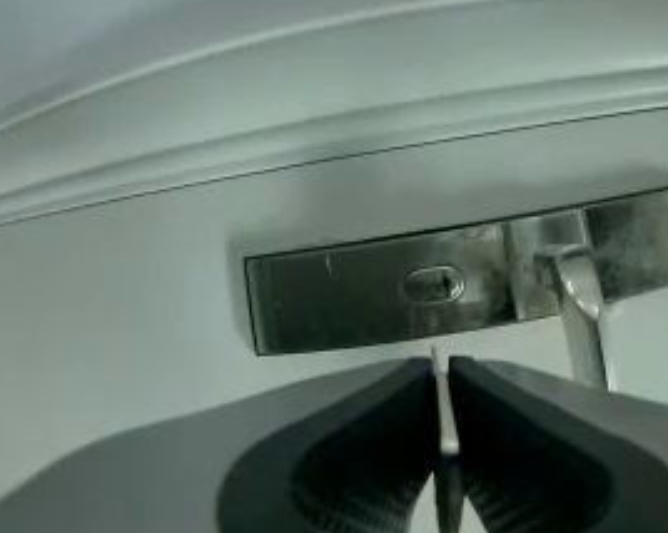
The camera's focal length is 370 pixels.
Which lies at the greater depth: the surface at 477,130 or the surface at 262,307? Reply in plain English.
Of the surface at 477,130 and the surface at 262,307, the more remote from the camera is the surface at 262,307.
From where this photo was taken, how far away is the surface at 611,232? Reply in plain English.
The depth of the surface at 611,232 is 0.196 metres.
how far away is the surface at 347,210 from the camera in this shot
Reply in plain English.
The distance from the camera to the surface at 347,210 comes out to 0.250 metres.
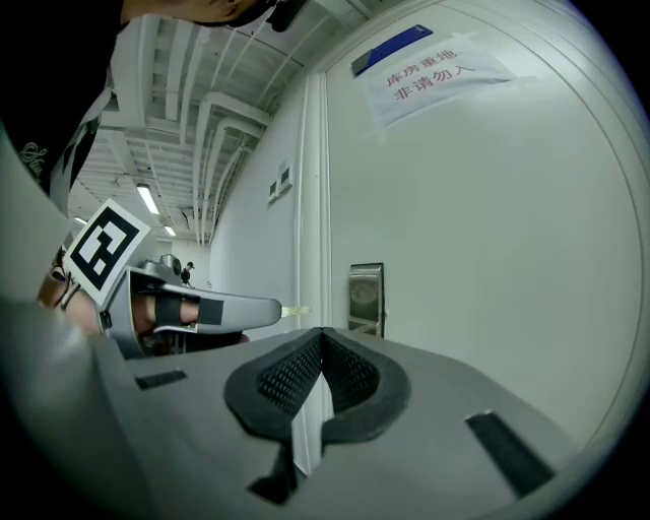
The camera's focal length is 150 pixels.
Which lies at the greater depth: the surface at 321,343 or the surface at 355,300? Reply in plain English.
Of the surface at 321,343 and the surface at 355,300, the more remote from the camera is the surface at 355,300.
From where this photo was taken, how far away is the surface at 193,253? Reply in plain English.
The depth of the surface at 193,253 is 4.247 metres.
how far away is the surface at 400,323 from the camera in this shot
Reply in plain English.
The distance from the camera to the surface at 400,323 comes out to 0.223 metres.
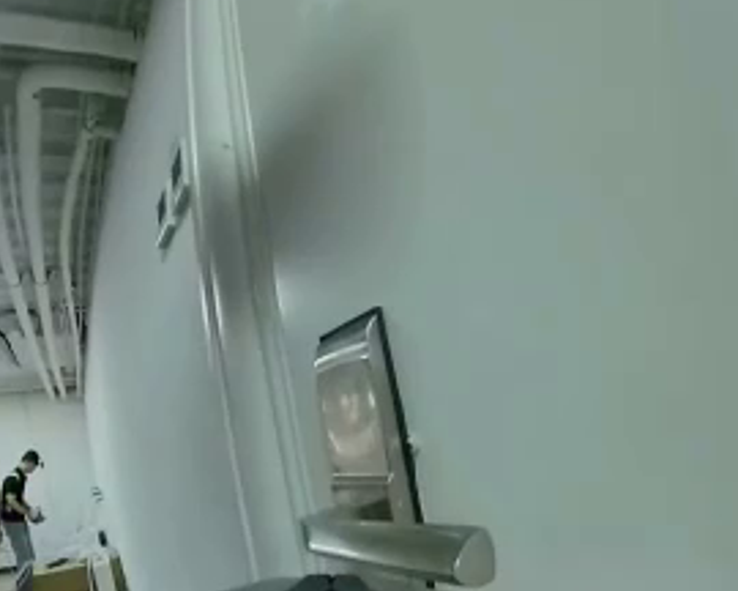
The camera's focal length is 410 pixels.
Which lies at the greater depth: the surface at 241,480 or the surface at 537,244? Reply in plain English.
Of the surface at 241,480 and the surface at 537,244, the more remote from the camera is the surface at 241,480.
From where this photo was taken, how far away is the surface at 252,53? Reply in plain English.
The depth of the surface at 252,53 is 0.425 metres.
how far away is the surface at 266,261 from the camera in this shot
Reply in plain English.
The distance from the camera to the surface at 266,261 comes out to 0.373 metres.
